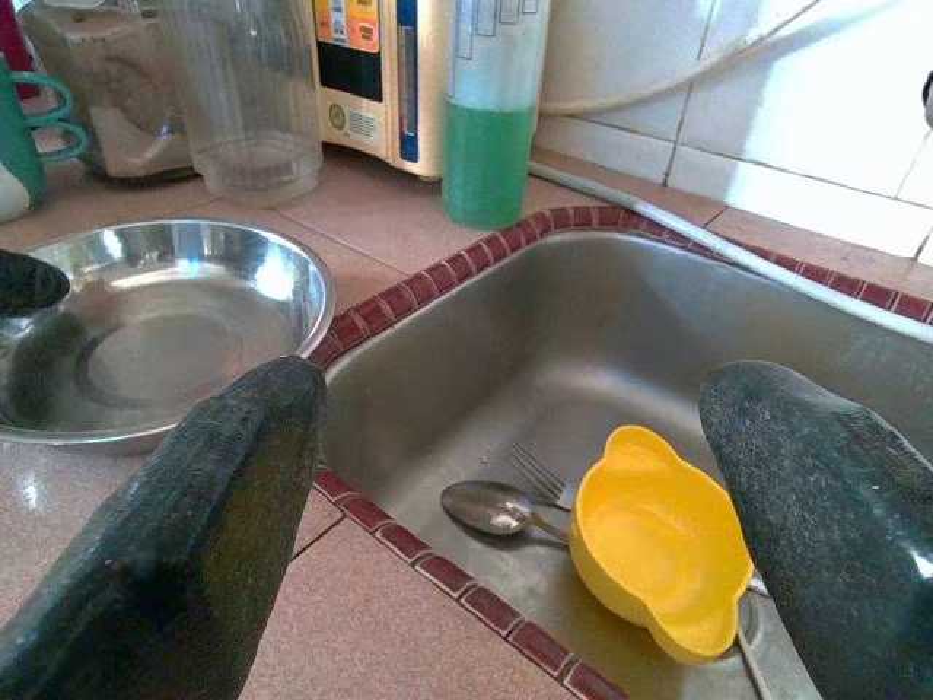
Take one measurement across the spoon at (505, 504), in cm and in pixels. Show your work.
Real size ≈ 3.9 cm
Edges: (502, 537), (508, 485)
Size in the image = √((508 - 502)² + (537 - 485)²) = 52 px
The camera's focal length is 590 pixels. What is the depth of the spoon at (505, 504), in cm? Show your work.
Distance = focal length · real size / size in the image = 590 · 3.9 / 52 = 44.2 cm
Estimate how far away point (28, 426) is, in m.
0.236
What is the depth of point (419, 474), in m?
0.417
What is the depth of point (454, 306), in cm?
38.6
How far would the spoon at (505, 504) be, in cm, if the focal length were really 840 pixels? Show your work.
Distance = focal length · real size / size in the image = 840 · 3.9 / 52 = 63.0 cm
